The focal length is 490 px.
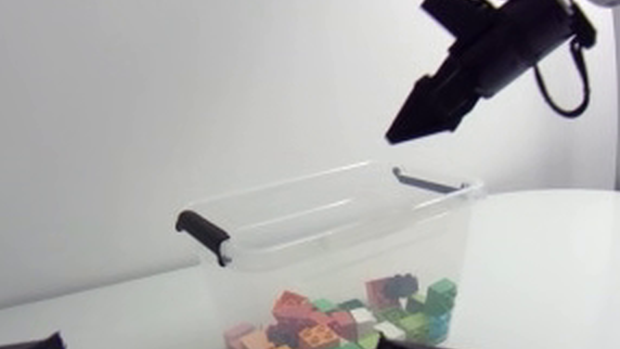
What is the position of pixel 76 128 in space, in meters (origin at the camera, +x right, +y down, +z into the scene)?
(-0.356, -0.077, 0.698)

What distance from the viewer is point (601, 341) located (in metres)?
0.473

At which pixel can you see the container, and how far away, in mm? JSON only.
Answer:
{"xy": [317, 213], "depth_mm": 585}

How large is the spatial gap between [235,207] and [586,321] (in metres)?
0.448

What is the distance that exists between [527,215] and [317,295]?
2.136 ft

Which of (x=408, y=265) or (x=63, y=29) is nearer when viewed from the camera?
(x=408, y=265)

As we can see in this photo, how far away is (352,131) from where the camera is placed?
90.8cm

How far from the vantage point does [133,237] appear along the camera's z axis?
765mm

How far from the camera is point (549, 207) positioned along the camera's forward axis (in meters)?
0.934

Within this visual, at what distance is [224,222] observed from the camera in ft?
1.717

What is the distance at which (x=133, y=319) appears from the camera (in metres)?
0.618

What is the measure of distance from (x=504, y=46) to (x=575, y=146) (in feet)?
3.374

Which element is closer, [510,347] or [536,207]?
[510,347]

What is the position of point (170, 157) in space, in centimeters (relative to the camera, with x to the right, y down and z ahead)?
(-22.4, -3.0, 77.1)

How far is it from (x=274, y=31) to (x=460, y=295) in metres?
0.513

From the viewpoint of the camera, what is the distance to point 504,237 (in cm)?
80.4

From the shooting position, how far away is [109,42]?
27.53 inches

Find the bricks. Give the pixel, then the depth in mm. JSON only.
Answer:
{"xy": [337, 324], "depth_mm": 425}

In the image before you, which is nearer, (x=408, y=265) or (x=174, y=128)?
(x=408, y=265)
